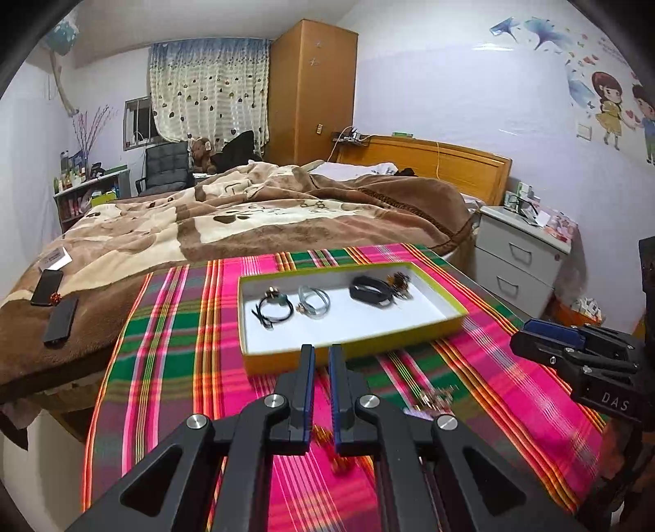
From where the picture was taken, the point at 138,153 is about 1718mm away.
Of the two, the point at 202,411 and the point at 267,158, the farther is the point at 267,158.
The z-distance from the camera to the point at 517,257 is 740mm.
